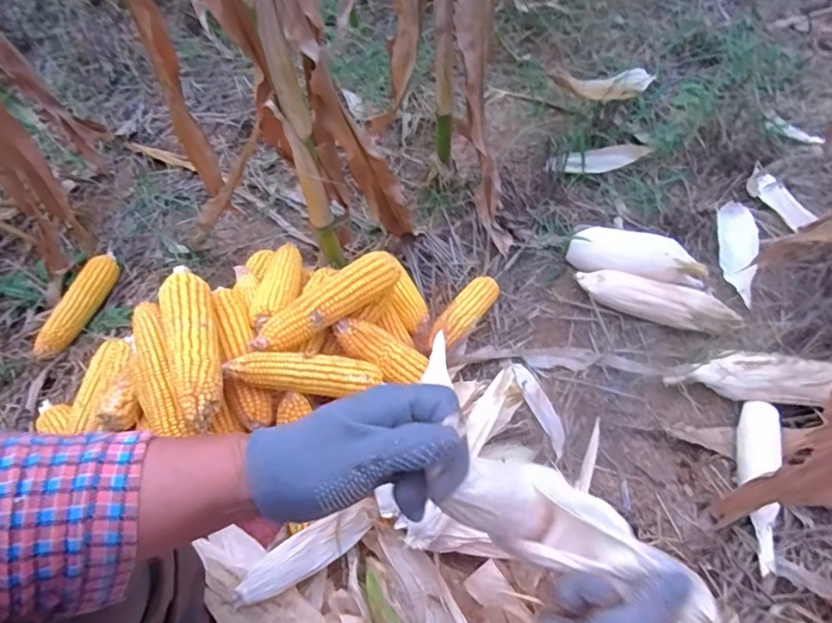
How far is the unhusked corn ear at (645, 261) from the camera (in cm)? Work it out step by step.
Edges: (568, 247), (707, 268)
True size ≈ 25.3 cm
Apparent size = sqrt((707 - 568)^2 + (268 - 247)^2) = 141 px
Focal length ≈ 520 px
Depth = focal length * true size / apparent size = 520 * 25.3 / 141 = 93.3 cm
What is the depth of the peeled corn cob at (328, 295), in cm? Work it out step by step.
Edges: (254, 348), (396, 260)
True size ≈ 23.1 cm
Apparent size = sqrt((396 - 254)^2 + (348 - 260)^2) = 167 px
Depth = focal length * true size / apparent size = 520 * 23.1 / 167 = 71.9 cm
